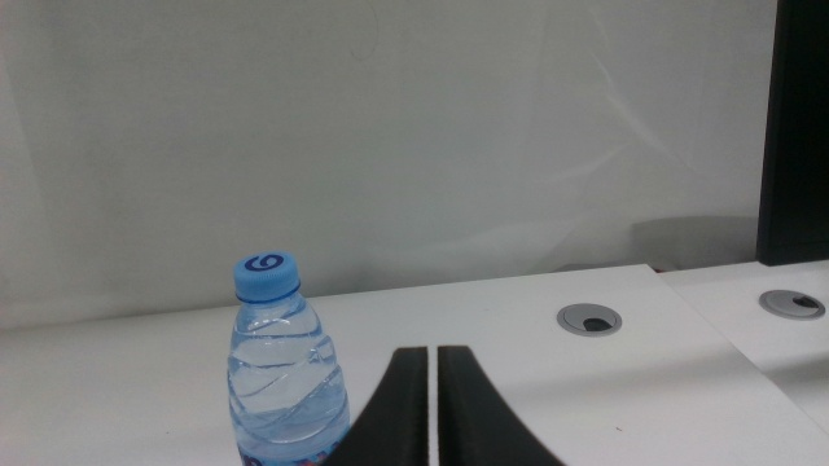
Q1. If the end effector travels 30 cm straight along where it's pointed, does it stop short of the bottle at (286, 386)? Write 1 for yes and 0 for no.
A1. 0

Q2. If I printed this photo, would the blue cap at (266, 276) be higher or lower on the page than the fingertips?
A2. In the photo, the blue cap at (266, 276) appears higher than the fingertips.

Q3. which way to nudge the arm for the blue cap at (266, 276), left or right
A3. Left, I think.

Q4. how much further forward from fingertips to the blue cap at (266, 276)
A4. 14.9 cm.

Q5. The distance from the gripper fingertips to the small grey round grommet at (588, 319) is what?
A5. The small grey round grommet at (588, 319) is 44.9 cm away.

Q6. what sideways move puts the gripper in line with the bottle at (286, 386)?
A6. Maybe 6.8 cm to the left.

